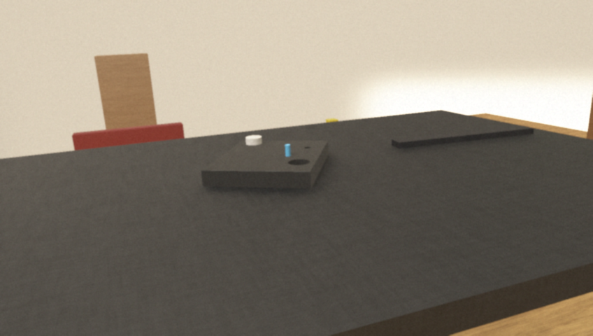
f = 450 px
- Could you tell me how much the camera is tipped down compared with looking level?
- Roughly 16°
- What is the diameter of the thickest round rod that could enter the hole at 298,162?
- Roughly 0.029 m
